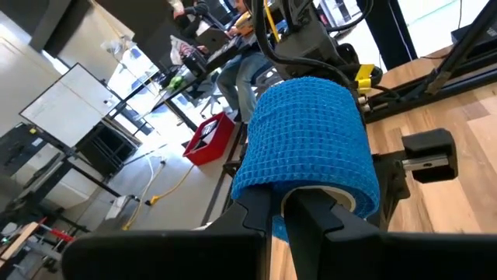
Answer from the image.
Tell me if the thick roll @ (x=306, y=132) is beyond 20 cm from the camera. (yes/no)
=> no
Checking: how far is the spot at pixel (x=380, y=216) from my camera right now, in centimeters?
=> 21.0 cm
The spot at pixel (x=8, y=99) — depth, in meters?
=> 3.182 m
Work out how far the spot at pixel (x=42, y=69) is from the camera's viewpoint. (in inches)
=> 136.0 in
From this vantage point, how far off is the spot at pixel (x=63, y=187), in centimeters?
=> 368.7 cm
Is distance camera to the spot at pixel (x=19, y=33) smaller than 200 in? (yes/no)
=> yes
